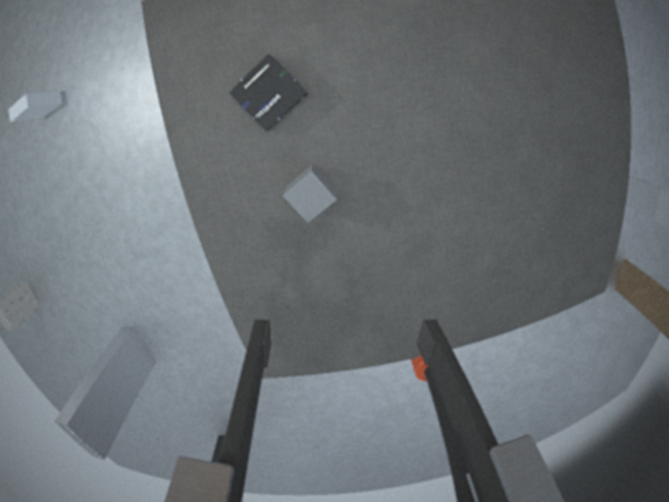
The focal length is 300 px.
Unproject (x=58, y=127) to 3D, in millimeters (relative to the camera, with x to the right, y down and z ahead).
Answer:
(-1579, -664, 1049)

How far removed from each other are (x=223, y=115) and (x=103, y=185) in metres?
1.42

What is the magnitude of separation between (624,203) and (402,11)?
62.5 centimetres

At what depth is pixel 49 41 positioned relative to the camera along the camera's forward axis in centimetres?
79.5

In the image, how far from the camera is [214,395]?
2.00 meters

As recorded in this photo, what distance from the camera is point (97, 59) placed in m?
0.92

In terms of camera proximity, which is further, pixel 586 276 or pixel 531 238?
pixel 586 276

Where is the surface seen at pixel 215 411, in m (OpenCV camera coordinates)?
(-0.961, 1.373, 2.107)

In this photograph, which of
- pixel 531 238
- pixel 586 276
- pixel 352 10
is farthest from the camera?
pixel 586 276

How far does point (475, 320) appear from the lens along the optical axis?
53.6 centimetres

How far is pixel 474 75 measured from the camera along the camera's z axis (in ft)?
1.11

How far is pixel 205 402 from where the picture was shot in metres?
2.05

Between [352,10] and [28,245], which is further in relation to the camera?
[28,245]

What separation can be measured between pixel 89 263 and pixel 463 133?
81.86 inches

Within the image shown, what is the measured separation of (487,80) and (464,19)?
0.311 ft

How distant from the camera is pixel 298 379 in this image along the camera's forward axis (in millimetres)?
1889

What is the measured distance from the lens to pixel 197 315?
1.62 m
